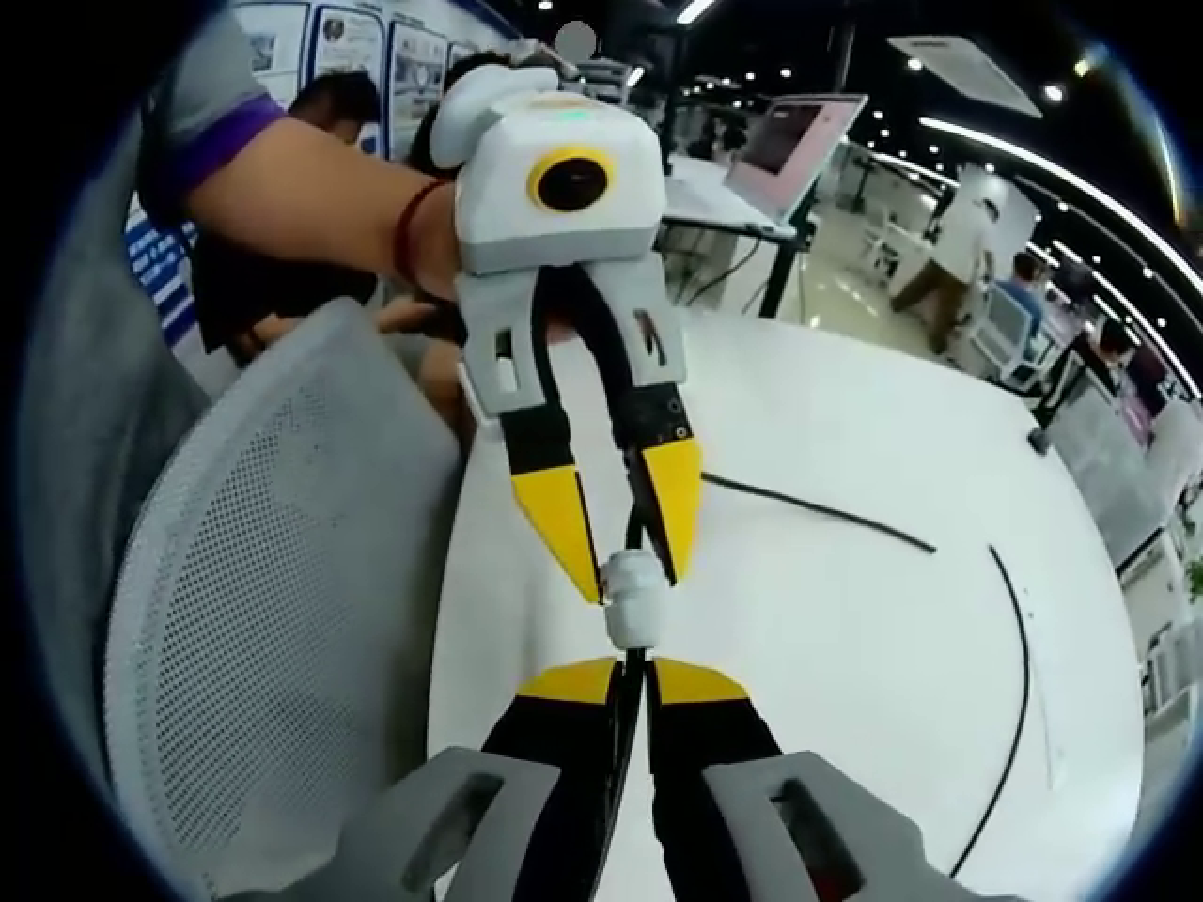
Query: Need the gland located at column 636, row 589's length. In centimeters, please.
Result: 3.3
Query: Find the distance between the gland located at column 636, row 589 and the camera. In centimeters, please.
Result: 12.2
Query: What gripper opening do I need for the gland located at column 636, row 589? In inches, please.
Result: 0.7
